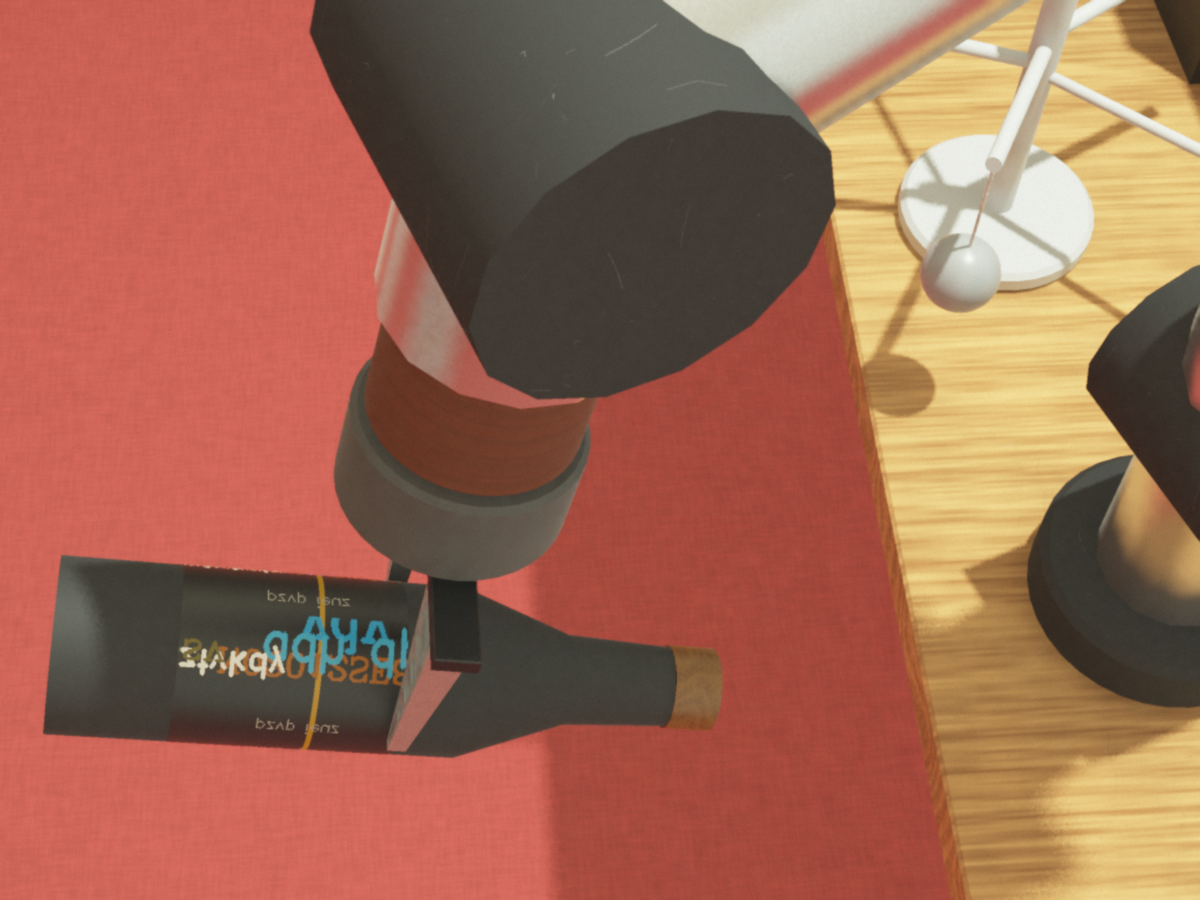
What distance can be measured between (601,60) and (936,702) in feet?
1.834

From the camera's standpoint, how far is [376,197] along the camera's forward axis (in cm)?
206.8

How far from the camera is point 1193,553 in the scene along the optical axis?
2.865 ft

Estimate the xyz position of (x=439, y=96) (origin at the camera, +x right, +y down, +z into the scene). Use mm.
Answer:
(-38, -83, 456)

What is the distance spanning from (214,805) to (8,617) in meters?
0.273

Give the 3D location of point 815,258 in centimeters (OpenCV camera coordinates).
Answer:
(22.6, -20.1, 204.4)

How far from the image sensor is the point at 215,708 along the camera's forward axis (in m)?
0.640

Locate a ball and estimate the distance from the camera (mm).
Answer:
(960, 273), 948 mm

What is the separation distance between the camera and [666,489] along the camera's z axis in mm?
1872

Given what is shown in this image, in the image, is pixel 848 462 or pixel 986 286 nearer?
pixel 986 286

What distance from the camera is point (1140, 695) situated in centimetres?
92.8

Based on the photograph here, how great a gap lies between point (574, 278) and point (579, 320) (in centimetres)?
1.7

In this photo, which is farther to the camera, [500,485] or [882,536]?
[882,536]

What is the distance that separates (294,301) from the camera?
1984 millimetres

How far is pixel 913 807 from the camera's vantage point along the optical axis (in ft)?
5.562

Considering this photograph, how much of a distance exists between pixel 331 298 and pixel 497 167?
1571mm

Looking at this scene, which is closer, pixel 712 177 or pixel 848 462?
pixel 712 177

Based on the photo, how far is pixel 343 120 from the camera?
2.129m
